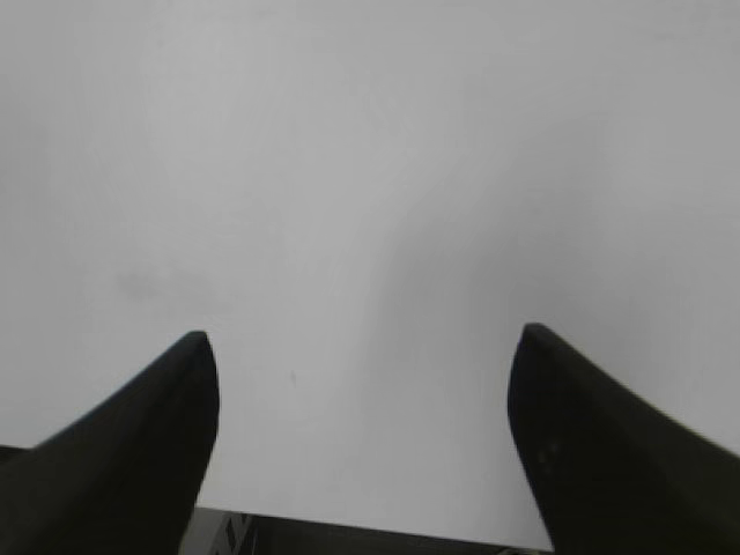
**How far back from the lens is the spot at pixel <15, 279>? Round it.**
0.30 m

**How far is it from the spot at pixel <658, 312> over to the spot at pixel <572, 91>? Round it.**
0.13 m

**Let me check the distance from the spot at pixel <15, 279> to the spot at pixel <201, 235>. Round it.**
0.10 m

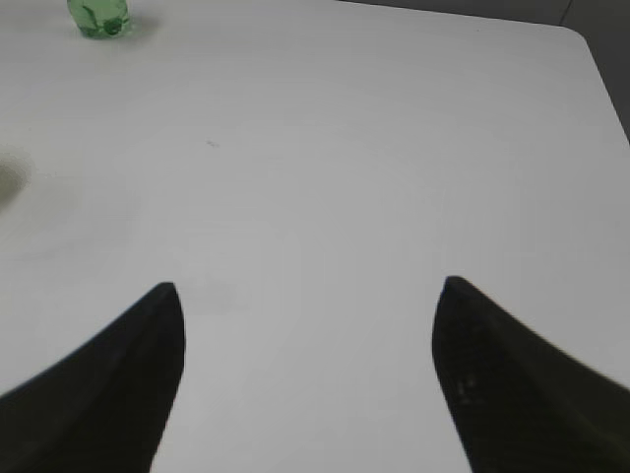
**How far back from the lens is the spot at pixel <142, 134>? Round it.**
0.45 m

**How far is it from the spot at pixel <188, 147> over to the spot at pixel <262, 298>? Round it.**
0.17 m

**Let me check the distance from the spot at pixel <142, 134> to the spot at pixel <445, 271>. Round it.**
0.30 m

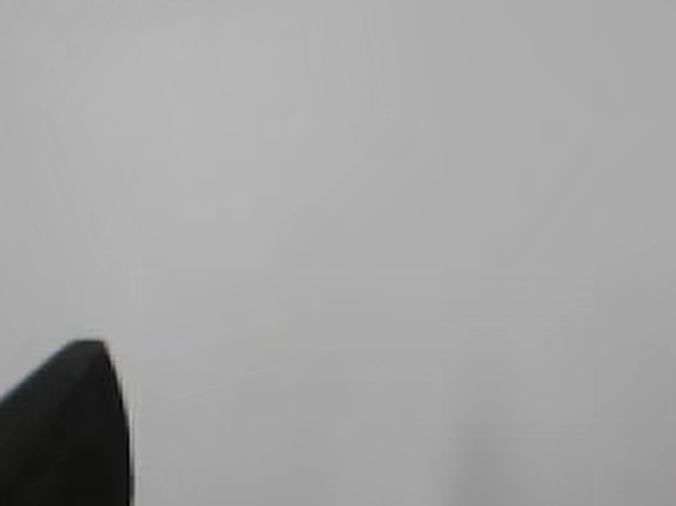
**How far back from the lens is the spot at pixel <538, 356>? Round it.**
0.26 m

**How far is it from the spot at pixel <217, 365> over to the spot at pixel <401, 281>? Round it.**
0.05 m

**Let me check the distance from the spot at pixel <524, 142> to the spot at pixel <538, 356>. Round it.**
0.05 m

